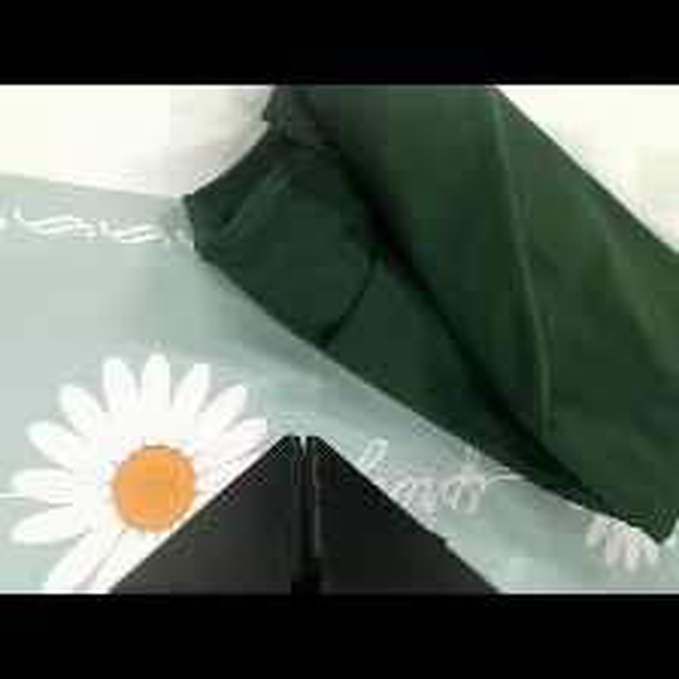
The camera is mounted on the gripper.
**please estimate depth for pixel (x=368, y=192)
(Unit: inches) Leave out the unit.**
14.4

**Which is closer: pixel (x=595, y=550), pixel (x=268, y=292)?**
pixel (x=268, y=292)

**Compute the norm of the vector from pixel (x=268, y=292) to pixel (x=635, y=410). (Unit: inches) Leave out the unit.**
9.2

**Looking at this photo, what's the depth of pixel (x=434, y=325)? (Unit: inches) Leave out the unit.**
15.2

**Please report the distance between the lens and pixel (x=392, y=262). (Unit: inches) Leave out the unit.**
14.8

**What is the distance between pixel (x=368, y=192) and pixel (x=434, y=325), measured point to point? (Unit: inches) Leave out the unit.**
3.1

